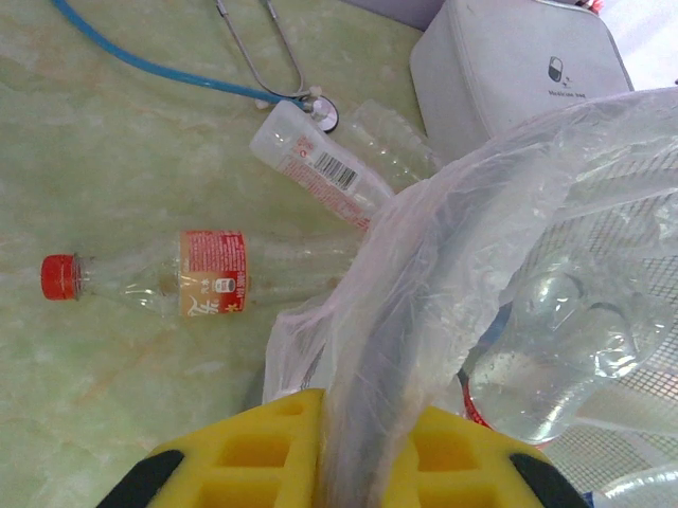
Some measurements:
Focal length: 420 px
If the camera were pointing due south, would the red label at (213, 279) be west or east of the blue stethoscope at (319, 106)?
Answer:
east
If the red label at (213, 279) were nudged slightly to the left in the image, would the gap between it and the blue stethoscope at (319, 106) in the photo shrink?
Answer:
no
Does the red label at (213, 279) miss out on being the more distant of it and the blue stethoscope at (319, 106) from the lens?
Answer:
yes
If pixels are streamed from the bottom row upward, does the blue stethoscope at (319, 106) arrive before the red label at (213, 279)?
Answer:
no
